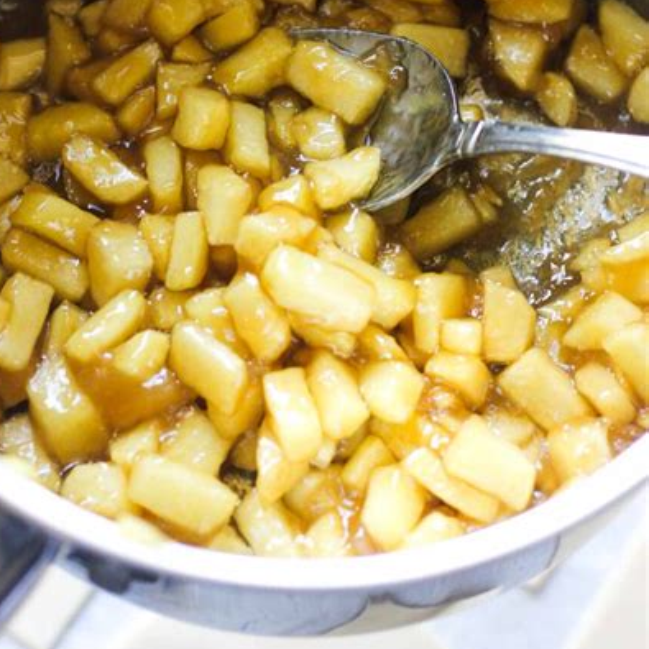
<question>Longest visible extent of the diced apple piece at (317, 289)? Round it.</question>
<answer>About 0.02 meters</answer>
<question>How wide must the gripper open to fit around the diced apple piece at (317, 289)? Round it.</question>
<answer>About 0.01 meters</answer>
